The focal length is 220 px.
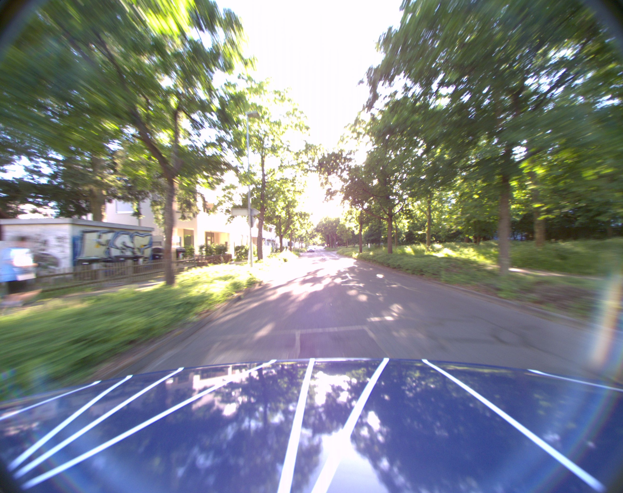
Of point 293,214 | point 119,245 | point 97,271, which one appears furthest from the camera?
point 293,214

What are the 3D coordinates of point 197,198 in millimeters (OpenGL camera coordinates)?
(-9466, 4078, -17909)

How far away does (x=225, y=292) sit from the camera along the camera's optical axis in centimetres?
667

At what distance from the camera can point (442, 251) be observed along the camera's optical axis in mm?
19584

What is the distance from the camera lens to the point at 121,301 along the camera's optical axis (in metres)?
4.72

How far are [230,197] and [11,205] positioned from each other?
45.3ft

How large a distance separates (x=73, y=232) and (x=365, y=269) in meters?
15.3

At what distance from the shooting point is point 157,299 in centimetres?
513

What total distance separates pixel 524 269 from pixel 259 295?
1232cm

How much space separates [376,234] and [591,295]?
3638 cm

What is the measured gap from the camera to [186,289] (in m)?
6.40

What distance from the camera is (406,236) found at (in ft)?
138

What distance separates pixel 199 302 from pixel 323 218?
6054 centimetres

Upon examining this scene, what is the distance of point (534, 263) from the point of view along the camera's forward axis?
10.4 meters

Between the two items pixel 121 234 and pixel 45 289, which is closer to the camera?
pixel 45 289

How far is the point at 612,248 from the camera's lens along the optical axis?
10846mm

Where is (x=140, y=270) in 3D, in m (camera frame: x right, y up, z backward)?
(-7.63, -0.94, -9.67)

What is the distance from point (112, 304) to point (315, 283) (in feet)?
22.6

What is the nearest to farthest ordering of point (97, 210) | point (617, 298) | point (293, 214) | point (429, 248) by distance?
point (617, 298)
point (97, 210)
point (429, 248)
point (293, 214)

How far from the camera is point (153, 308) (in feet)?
14.7

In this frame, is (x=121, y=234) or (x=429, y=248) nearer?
(x=121, y=234)

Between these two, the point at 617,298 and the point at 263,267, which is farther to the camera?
the point at 263,267

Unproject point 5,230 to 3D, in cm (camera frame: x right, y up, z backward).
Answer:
(-1538, 90, -1097)
